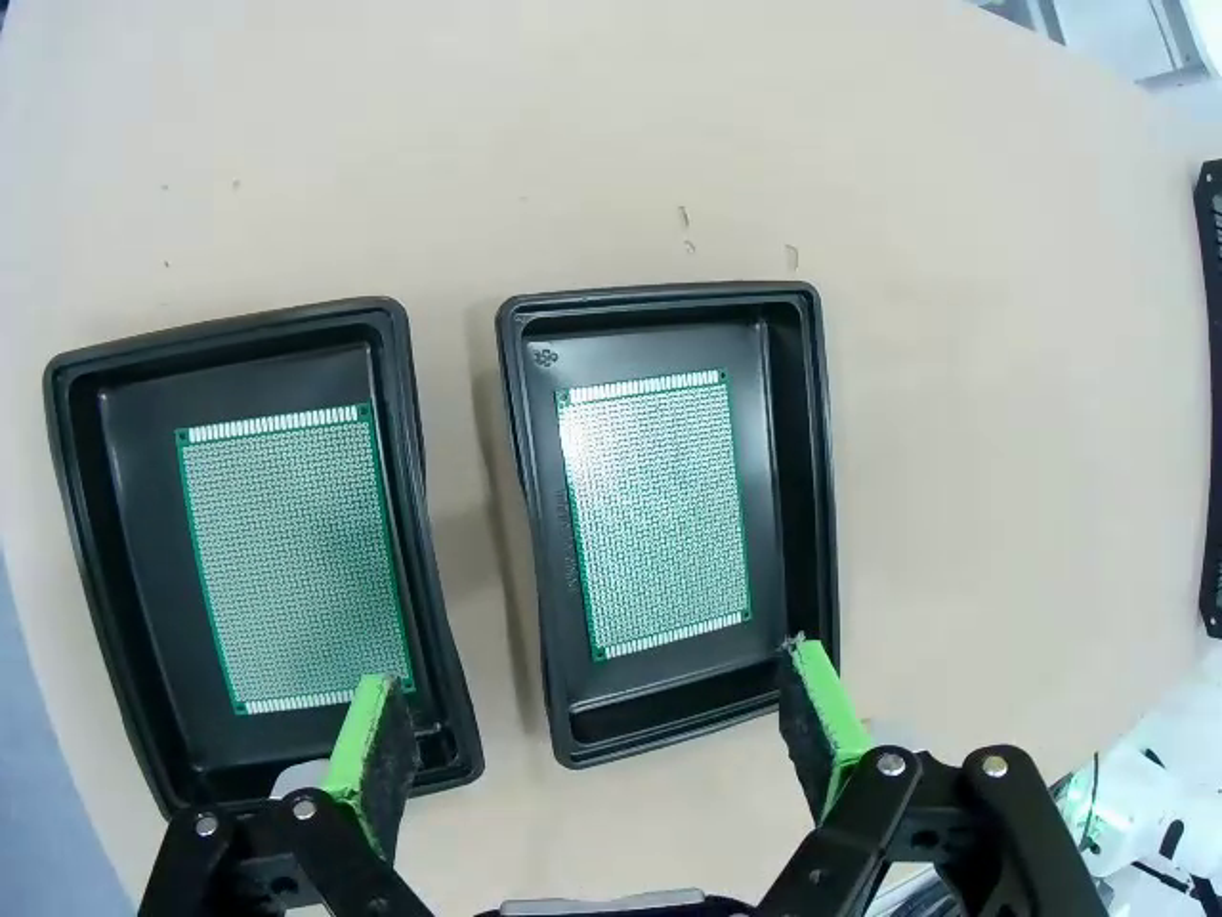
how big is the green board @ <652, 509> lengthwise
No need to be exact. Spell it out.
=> twelve centimetres
